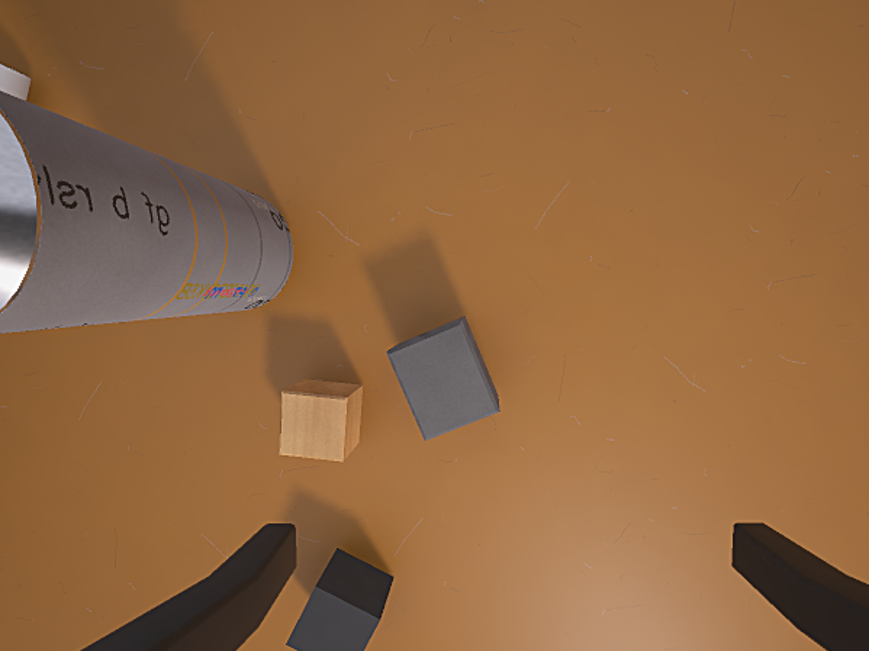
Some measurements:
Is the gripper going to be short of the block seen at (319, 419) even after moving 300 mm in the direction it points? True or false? false
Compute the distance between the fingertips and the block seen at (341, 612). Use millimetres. 149 mm
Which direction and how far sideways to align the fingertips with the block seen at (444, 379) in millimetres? left by 16 mm
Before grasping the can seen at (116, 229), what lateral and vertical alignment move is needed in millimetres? left by 89 mm, up by 63 mm
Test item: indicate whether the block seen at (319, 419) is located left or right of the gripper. left
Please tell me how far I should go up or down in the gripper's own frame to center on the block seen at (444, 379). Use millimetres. up by 16 mm
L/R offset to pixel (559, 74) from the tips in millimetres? right by 31 mm
